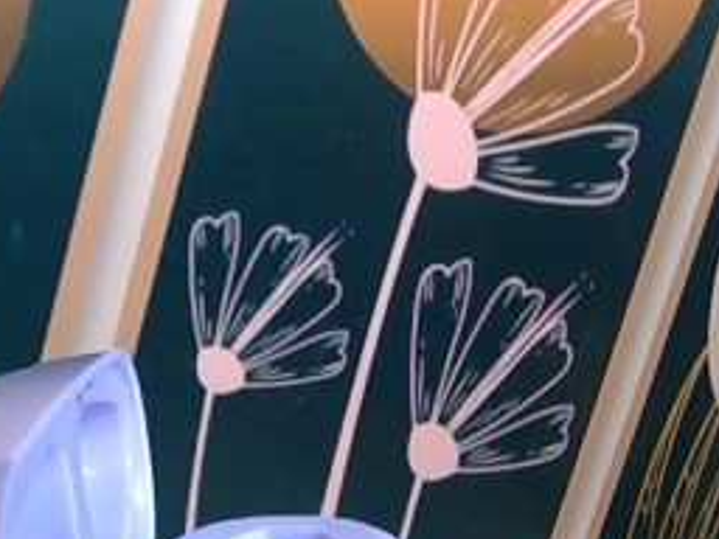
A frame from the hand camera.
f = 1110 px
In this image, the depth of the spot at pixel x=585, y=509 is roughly 702 millimetres.
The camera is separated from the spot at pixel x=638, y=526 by 736 millimetres.
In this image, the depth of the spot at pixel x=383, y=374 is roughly 585 millimetres.
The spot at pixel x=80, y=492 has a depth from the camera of 78 millimetres.
